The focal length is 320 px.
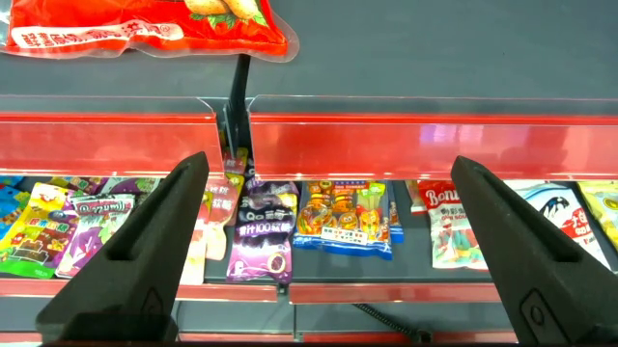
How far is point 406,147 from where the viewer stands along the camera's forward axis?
0.579 ft

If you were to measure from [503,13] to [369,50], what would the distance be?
10.6 cm

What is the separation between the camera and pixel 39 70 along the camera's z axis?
0.184m

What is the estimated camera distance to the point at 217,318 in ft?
2.738

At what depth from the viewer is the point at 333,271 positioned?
20.11 inches

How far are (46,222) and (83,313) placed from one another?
24.96 inches

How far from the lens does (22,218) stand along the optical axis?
1.762ft

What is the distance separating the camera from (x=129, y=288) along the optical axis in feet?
0.227

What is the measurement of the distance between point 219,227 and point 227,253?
0.046 meters

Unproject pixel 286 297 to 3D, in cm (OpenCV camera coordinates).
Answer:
(-3.7, 19.5, 52.1)

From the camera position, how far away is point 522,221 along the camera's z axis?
0.090 m

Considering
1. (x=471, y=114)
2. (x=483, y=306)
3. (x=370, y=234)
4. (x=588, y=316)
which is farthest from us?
(x=483, y=306)

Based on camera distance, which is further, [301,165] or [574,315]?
[301,165]

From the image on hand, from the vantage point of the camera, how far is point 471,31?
8.12 inches

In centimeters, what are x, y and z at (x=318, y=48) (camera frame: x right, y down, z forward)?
(0.6, -8.0, 19.5)

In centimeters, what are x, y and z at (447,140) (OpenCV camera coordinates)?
(7.6, -2.1, 17.4)

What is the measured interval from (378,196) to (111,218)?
0.456m

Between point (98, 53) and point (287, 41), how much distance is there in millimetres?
115

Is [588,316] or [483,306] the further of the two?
[483,306]

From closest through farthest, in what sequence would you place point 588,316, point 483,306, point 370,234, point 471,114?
point 588,316 → point 471,114 → point 370,234 → point 483,306

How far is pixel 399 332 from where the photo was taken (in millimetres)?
813

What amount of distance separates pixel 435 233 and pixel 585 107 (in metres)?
0.391

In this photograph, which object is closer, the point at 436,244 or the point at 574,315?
the point at 574,315
